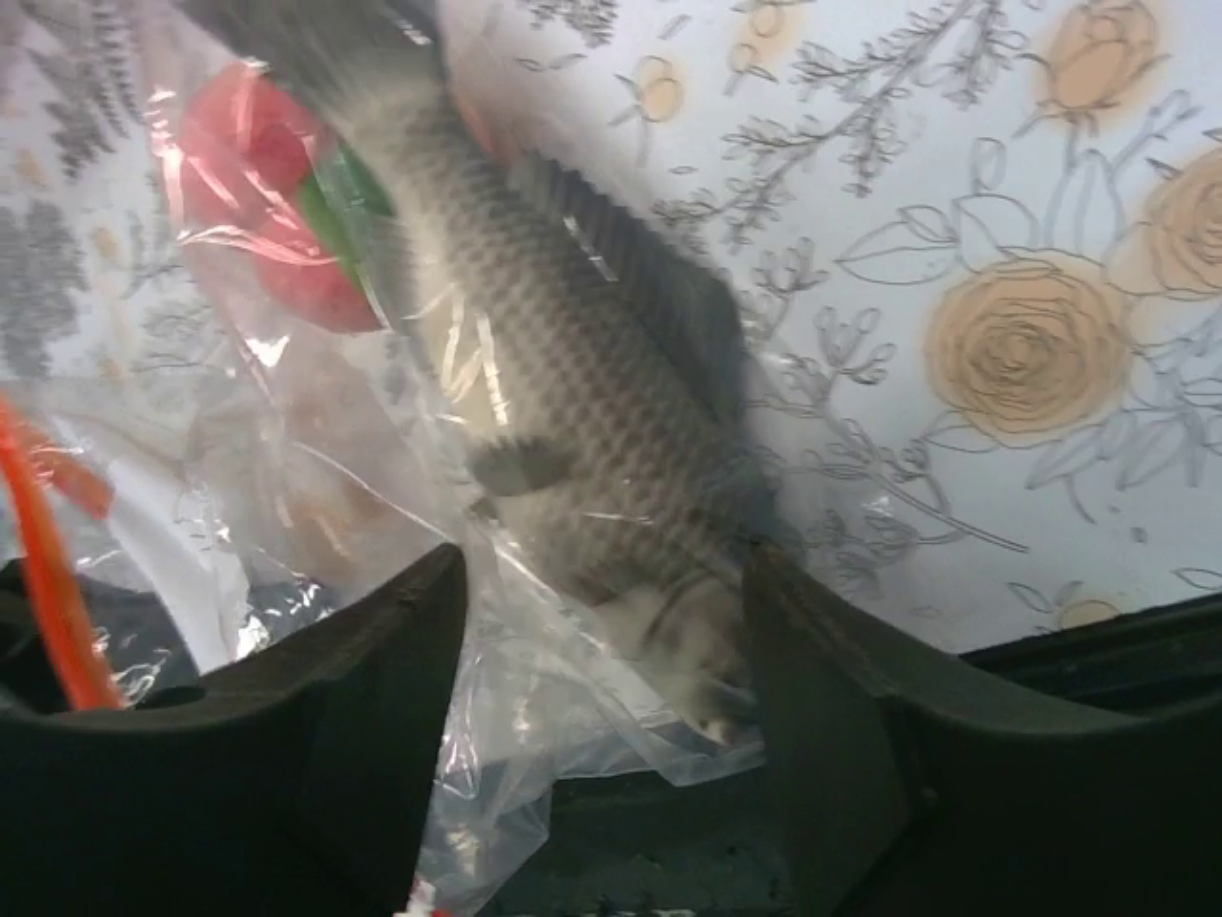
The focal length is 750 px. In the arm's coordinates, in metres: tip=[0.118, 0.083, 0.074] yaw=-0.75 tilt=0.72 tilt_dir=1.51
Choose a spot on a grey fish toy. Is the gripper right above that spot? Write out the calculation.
Grey fish toy: at (617, 476)
Where the gripper would land: (658, 521)
Gap right in the picture ≈ -0.010 m
Gap up in the picture ≈ 0.009 m
Picture right, in the arm's axes = (cos(yaw), sin(yaw)) = (cos(-0.75), sin(-0.75)) = (0.732, -0.682)
Picture up, in the arm's axes = (-sin(yaw), cos(yaw)) = (0.682, 0.732)
Move = gap right × picture right + gap up × picture up = -0.010 × (0.732, -0.682) + 0.009 × (0.682, 0.732) = (-0.001, 0.013) m
New position = tip + move = (0.118, 0.083) + (-0.001, 0.013) = (0.117, 0.096) m
Length of the move = √((-0.001)² + 0.013²) = 0.013 m
Lined up (within 0.02 m)? 0.013 < 0.02, so yes
